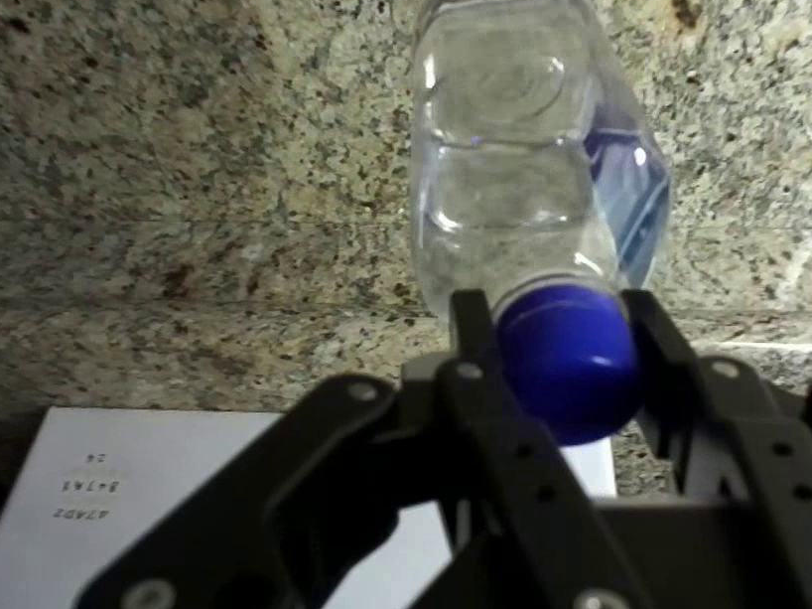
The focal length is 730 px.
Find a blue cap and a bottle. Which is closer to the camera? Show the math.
Blue cap: pixel (570, 364), depth ≈ 14.2 cm
Bottle: pixel (539, 173), depth ≈ 17.7 cm
Depths: 14.2 < 17.7
Answer: blue cap
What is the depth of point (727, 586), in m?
0.083
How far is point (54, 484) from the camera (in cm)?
47.2
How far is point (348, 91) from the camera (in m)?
0.448
